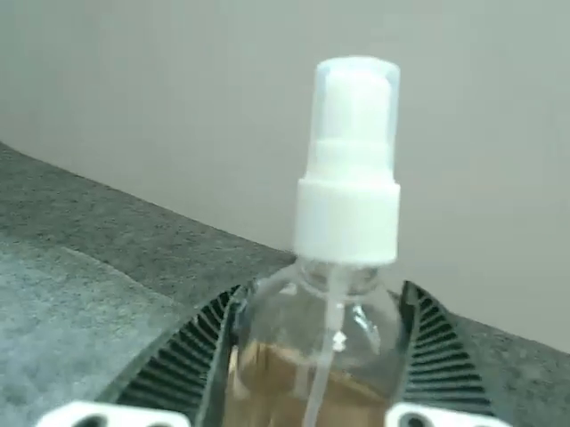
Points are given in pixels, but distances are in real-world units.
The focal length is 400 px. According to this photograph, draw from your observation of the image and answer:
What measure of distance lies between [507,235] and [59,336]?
247mm

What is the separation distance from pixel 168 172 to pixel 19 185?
0.469 feet

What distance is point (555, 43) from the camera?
193 millimetres

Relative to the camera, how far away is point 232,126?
0.298 m

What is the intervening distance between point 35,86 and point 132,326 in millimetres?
309

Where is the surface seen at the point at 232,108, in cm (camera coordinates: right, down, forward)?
(-4.6, -7.7, 29.3)

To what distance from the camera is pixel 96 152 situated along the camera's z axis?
0.380 metres

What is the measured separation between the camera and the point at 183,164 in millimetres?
332

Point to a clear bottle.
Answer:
(312,357)

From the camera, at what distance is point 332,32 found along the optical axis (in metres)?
0.243

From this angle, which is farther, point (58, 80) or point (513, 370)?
point (58, 80)

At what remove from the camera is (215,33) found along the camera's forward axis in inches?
11.06

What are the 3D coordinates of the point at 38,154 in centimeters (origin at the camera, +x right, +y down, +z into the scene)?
(-27.2, -6.3, 42.7)

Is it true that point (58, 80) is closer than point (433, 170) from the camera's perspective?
No

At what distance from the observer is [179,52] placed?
11.83 inches

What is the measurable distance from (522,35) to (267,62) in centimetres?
14.9

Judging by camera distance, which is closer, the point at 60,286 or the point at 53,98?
the point at 60,286

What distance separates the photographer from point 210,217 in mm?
335
